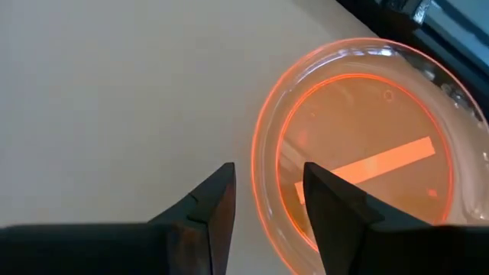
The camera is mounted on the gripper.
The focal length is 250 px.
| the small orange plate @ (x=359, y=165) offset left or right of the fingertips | Right 6.0cm |
